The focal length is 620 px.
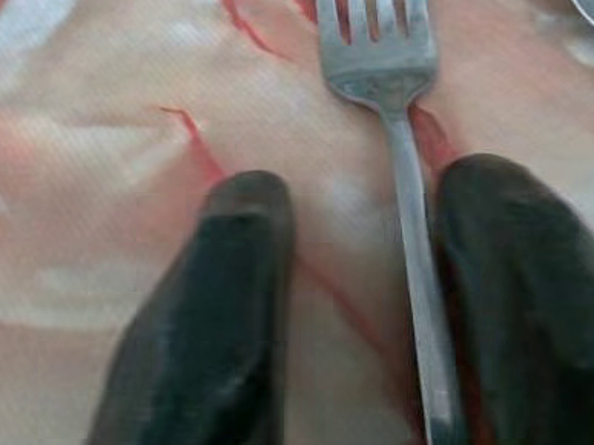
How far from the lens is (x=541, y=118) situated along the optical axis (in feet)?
0.362

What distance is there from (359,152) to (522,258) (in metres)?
0.039

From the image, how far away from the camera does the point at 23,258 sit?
111 mm

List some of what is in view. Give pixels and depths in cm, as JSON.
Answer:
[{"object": "fork", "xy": [384, 80], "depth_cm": 11.8}]

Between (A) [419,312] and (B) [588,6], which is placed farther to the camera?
(B) [588,6]

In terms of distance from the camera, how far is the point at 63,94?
0.130 meters

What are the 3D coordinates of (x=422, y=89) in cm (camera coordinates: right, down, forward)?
(2.4, -2.6, 11.6)

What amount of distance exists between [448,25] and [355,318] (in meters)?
0.067

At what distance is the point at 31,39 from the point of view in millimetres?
141

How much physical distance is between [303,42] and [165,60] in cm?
3.0

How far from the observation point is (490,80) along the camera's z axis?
0.116m

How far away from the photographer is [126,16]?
0.461 ft

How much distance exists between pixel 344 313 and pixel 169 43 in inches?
2.90

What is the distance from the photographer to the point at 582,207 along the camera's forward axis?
100mm

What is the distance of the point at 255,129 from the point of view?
0.388ft

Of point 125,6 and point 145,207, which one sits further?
point 125,6

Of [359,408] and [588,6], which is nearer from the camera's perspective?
[359,408]

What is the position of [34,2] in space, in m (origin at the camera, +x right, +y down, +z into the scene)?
(-0.062, -0.052, 0.148)
